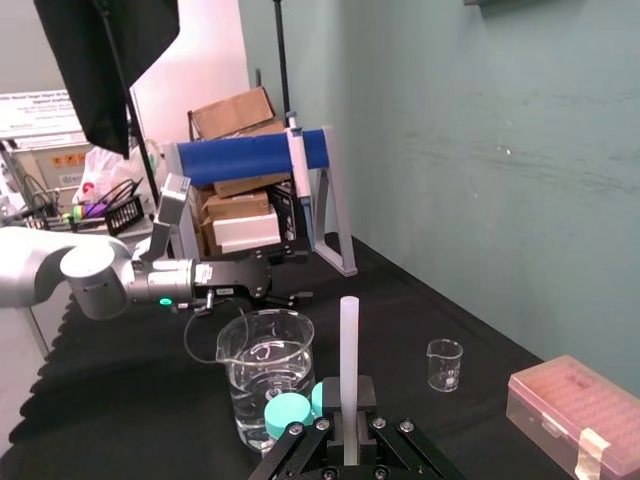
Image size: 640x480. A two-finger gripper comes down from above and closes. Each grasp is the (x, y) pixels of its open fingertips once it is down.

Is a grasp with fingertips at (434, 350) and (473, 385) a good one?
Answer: Yes

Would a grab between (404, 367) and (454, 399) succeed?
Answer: No

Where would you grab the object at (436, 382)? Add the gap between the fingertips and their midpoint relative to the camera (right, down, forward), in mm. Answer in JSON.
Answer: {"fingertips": [[418, 365], [470, 373]], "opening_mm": 60, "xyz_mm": [144, 148, 470]}

